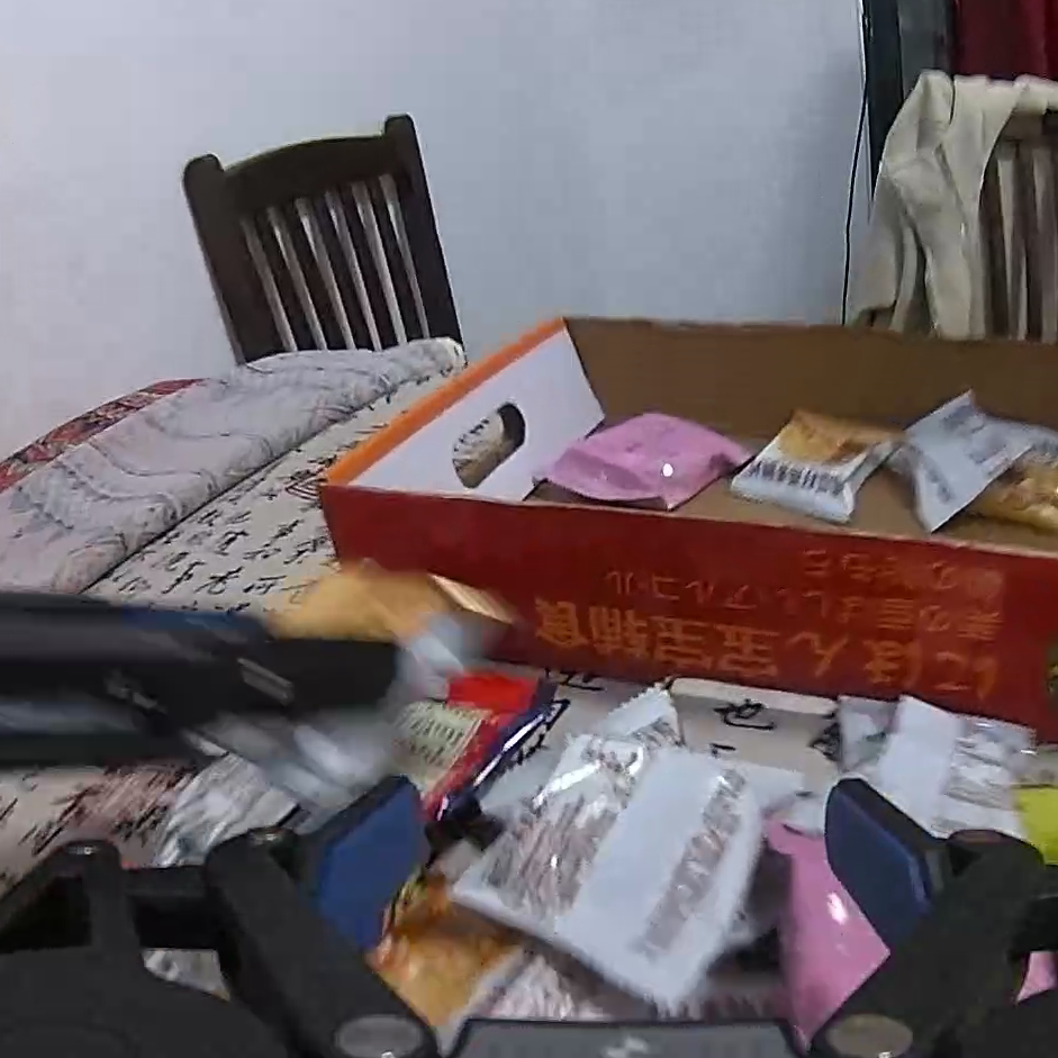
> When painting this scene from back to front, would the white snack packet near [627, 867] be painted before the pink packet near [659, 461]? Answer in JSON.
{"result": "no"}
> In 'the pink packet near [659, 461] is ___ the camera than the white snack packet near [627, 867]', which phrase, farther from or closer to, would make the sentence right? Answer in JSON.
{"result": "farther from"}
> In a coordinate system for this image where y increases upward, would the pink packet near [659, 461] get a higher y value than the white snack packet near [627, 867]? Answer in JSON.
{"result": "yes"}
